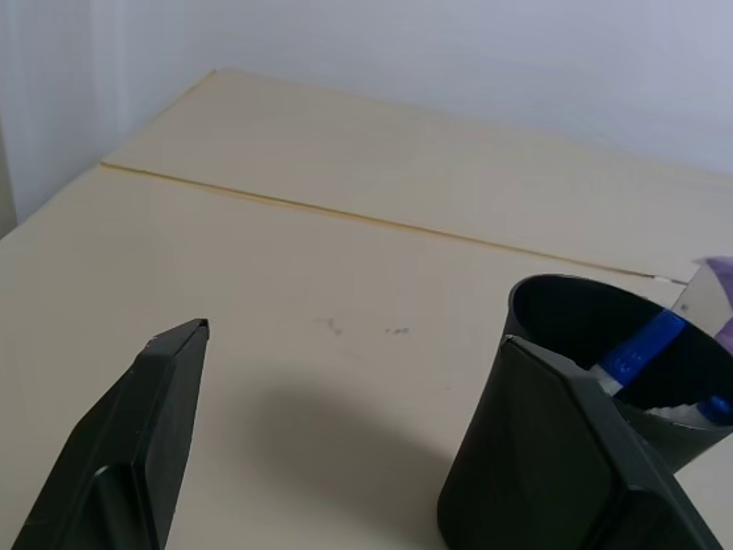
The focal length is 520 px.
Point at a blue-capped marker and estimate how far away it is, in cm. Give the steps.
Position in the image: (641, 352)
Opposite edges: (611, 377), (674, 313)
Size in the image = sqrt((674 - 611)**2 + (377 - 313)**2) = 90 px
Actual size ~ 3.3 cm
Depth = focal length * actual size / size in the image = 520 * 3.3 / 90 = 19.1 cm
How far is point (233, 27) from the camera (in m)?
0.84
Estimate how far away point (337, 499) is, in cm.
25.2
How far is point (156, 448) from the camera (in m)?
0.09
